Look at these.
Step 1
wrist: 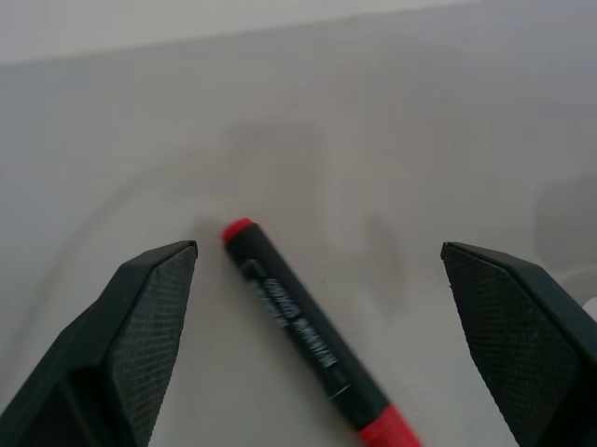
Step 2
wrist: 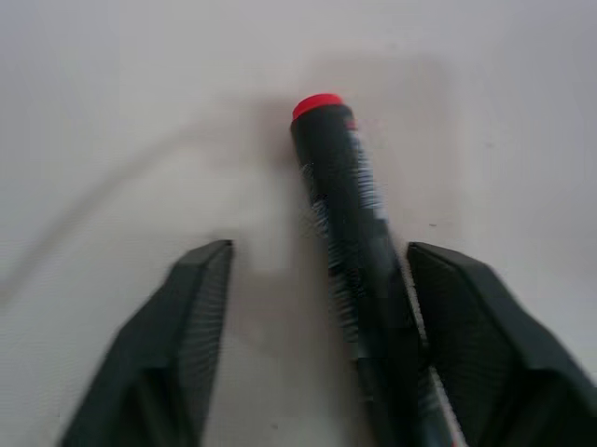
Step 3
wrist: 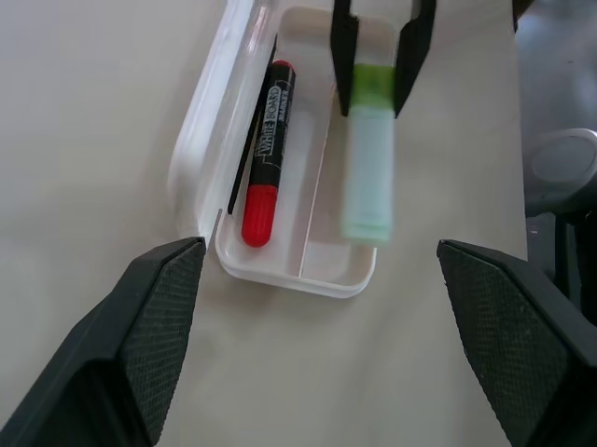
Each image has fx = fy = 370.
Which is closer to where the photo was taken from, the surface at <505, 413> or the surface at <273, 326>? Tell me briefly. That's the surface at <505, 413>.
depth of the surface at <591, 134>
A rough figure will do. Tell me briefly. Estimated at 384 millimeters.
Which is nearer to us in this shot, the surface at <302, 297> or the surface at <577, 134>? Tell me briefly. It's the surface at <302, 297>.
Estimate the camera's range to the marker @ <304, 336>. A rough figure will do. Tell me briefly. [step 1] Around 138 millimeters.
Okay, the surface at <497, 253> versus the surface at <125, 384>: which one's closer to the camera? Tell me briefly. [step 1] The closer one is the surface at <125, 384>.
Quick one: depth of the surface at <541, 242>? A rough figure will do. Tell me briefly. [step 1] It's about 166 millimeters away.
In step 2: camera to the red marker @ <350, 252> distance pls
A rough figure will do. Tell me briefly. 92 millimeters or so.
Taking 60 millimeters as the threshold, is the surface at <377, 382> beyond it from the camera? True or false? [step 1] true
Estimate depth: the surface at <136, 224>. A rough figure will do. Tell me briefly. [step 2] I'd say 101 millimeters.
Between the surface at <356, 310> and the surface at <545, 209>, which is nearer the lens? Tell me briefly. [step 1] The surface at <356, 310> is closest.
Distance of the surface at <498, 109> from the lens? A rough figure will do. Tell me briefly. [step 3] 245 millimeters from the camera.
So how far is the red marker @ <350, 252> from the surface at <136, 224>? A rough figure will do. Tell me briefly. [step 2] They're about 58 millimeters apart.
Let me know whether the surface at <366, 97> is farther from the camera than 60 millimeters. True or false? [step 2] true
